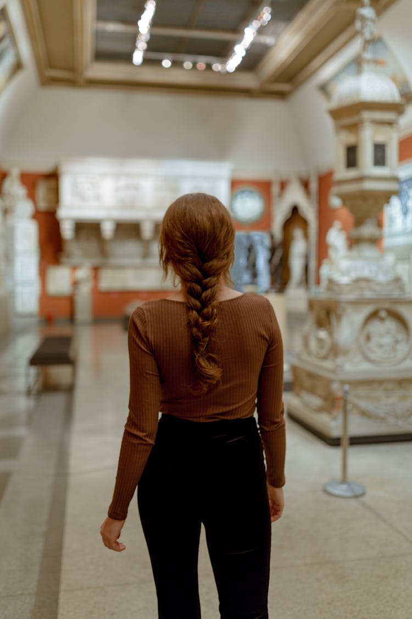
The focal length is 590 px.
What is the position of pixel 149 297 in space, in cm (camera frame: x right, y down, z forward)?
(-167, -34, 1725)

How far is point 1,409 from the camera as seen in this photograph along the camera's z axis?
6.41 metres

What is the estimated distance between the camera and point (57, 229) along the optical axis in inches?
650

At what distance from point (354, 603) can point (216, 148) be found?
15023 millimetres

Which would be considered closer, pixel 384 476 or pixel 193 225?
pixel 193 225

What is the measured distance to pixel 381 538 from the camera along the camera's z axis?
3.13 meters

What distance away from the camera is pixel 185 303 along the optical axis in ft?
4.86

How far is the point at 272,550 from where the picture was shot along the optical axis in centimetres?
302

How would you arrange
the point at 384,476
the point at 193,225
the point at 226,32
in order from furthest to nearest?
the point at 226,32, the point at 384,476, the point at 193,225

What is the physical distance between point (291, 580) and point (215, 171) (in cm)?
1427

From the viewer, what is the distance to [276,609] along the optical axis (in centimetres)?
247

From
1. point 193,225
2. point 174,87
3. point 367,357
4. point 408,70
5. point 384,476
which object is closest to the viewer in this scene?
point 193,225

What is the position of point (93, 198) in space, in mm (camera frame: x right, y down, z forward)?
(-3022, -2970, 15781)

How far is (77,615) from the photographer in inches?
95.9

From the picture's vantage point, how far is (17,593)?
2.69m

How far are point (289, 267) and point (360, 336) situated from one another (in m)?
12.7

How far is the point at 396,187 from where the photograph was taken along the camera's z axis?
17.4ft

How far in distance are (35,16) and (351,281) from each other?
8.72 meters

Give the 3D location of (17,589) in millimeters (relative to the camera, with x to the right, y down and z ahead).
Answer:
(-878, 1300, 2729)

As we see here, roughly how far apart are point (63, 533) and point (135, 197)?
1344cm

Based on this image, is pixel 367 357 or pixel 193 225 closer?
pixel 193 225

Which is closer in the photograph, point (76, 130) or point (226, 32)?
point (226, 32)

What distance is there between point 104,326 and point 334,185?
10918 millimetres
